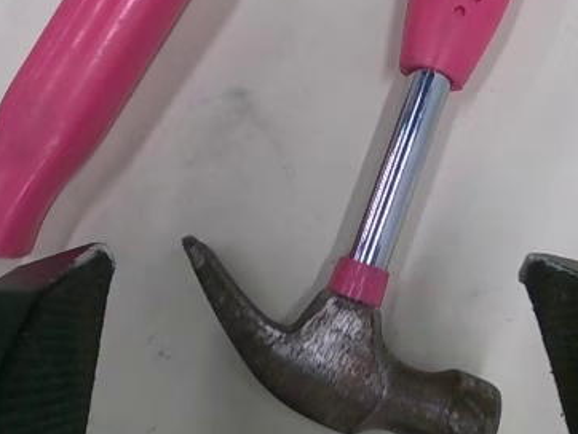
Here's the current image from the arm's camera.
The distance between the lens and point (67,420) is 7.9 cm.
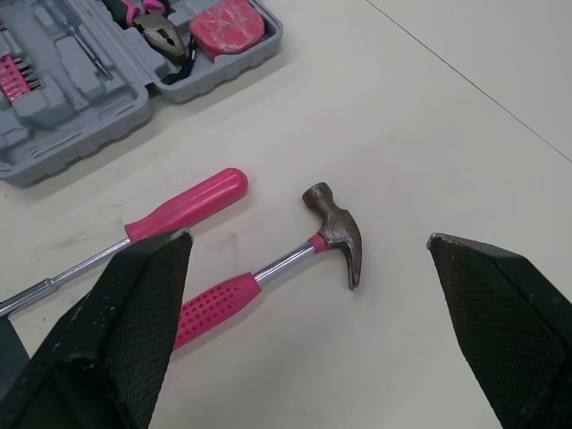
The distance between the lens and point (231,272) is 22.9 cm.
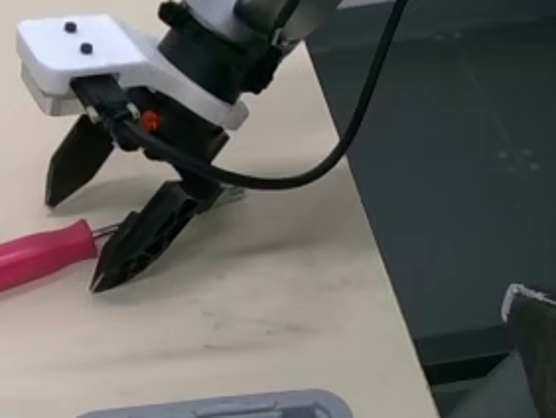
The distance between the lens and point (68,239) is 39.4 cm.
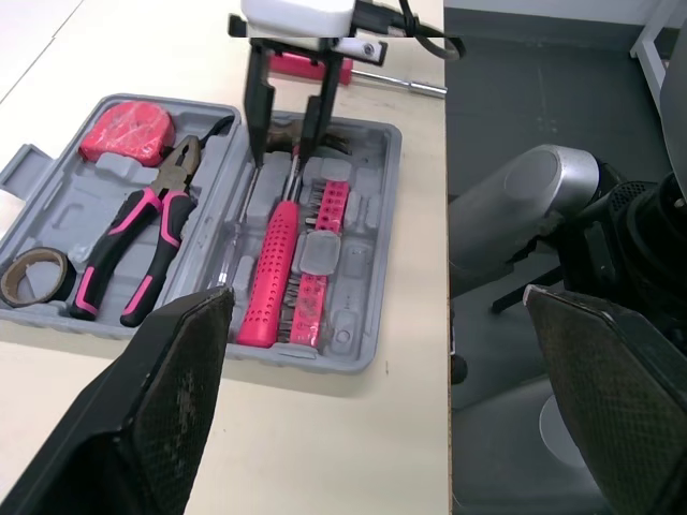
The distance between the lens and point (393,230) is 29.6 cm.
